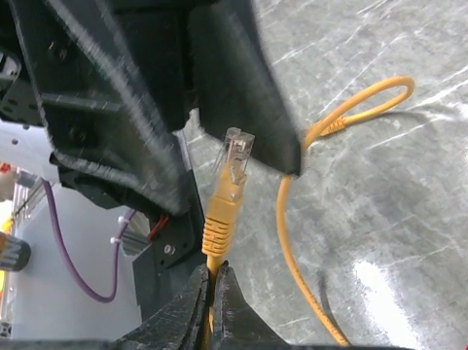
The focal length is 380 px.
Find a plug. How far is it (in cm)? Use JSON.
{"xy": [237, 155], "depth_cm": 12.1}
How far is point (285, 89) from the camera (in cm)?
42.0
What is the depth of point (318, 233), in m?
0.331
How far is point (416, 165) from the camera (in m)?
0.291
